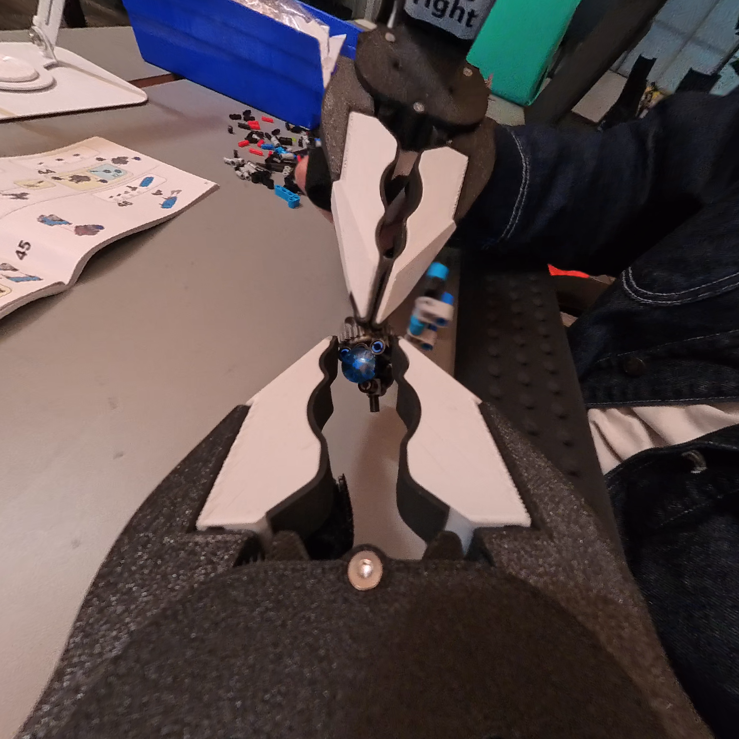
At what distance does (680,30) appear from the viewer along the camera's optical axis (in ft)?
13.182

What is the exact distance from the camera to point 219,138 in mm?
383

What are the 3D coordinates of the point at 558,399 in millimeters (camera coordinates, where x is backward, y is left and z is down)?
(-233, -142, 22)

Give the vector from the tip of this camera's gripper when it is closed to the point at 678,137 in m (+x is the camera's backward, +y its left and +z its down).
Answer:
(-0.104, -0.256, -0.178)

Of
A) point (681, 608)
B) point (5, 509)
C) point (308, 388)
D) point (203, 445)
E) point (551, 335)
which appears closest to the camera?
point (203, 445)

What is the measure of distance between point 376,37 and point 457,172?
81mm

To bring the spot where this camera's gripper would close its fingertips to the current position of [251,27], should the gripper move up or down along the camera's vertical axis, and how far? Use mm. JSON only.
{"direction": "up", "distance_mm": 416}

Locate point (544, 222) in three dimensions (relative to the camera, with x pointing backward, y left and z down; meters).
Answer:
(-0.290, -0.164, -0.137)

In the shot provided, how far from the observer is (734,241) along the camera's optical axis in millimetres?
204

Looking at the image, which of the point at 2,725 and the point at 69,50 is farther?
the point at 69,50

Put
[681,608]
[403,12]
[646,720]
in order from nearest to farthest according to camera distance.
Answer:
1. [646,720]
2. [403,12]
3. [681,608]

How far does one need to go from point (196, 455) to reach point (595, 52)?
4.021ft

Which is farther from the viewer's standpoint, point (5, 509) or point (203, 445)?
point (5, 509)

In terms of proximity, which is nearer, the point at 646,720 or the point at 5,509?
the point at 646,720

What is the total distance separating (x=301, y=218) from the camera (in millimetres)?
331

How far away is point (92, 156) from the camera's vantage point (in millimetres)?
292

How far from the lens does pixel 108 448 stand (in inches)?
6.32

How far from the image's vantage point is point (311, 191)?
0.161 meters

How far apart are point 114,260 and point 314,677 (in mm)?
292

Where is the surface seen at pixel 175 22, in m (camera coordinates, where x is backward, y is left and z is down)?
(-0.409, 0.256, -0.458)

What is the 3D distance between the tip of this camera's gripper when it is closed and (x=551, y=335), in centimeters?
20.6

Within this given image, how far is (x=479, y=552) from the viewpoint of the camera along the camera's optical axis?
62 millimetres

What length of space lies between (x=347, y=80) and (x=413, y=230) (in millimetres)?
84

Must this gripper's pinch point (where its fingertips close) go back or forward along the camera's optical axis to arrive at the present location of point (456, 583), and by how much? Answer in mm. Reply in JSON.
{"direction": "back", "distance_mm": 103}

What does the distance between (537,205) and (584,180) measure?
0.043 meters

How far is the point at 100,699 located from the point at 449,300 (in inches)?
6.55

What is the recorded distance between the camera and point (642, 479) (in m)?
0.243
